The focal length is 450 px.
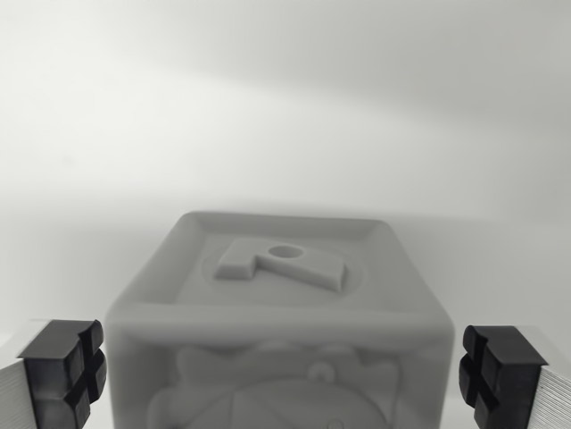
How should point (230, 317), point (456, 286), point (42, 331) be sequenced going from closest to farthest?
point (230, 317), point (42, 331), point (456, 286)

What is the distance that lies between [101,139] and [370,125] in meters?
0.067

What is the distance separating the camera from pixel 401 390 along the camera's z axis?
0.247ft

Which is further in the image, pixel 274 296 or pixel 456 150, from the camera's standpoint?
pixel 456 150

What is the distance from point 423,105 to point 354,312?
0.195ft

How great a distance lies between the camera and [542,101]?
0.110 metres

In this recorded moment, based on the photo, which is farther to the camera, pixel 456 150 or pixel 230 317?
pixel 456 150

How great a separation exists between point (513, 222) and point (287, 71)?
2.74 inches

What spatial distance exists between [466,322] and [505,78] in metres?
0.065

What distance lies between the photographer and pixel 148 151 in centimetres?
11.4

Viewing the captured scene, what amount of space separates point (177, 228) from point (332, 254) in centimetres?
4.0

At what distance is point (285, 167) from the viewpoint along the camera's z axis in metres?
0.115

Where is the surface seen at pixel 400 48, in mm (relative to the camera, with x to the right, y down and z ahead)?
(25, -39, 107)

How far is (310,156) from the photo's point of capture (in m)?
0.114

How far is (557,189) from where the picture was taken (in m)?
0.116

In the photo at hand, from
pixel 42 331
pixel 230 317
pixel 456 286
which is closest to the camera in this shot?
pixel 230 317

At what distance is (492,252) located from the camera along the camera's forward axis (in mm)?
121

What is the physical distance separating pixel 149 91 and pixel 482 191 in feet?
0.285

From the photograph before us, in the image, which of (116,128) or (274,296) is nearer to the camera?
(274,296)

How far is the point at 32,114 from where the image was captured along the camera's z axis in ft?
0.367

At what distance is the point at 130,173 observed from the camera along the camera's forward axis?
0.116 m

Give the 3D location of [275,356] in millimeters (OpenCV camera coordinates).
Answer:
(-3, 23, 73)

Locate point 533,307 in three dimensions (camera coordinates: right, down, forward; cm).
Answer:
(6.6, 2.5, 12.5)
